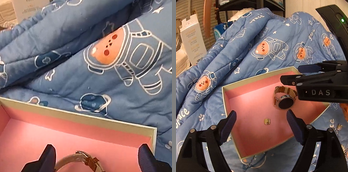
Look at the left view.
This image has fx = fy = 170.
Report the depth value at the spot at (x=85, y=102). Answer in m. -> 0.232 meters
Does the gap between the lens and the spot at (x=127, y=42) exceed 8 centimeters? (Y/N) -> Y
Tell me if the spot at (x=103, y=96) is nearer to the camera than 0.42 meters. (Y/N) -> Y
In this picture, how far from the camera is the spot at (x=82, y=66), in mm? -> 207 millimeters
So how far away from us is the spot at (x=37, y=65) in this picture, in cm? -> 23.7 centimeters
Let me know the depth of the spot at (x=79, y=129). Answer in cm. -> 18.4 centimeters
